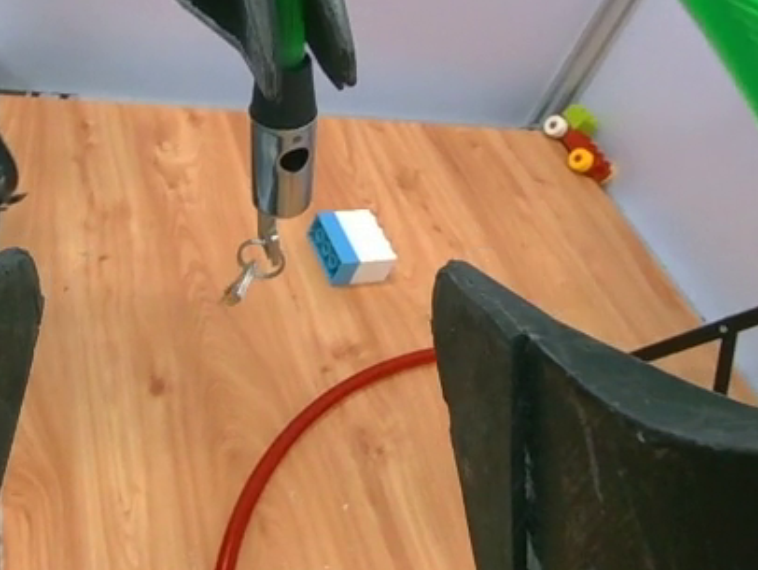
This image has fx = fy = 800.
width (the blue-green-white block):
2.6 inches.
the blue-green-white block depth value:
28.6 inches.
